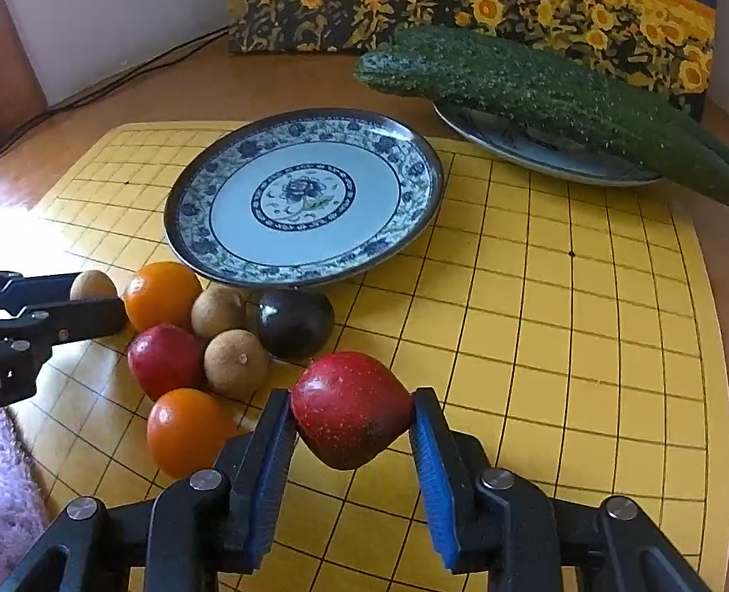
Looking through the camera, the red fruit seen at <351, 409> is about 0.101 meters away.
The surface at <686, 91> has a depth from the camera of 0.261 meters.
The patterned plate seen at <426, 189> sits 0.207 meters from the camera.
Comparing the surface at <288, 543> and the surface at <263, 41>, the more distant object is the surface at <263, 41>.
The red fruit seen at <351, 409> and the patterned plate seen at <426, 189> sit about 0.138 meters from each other.
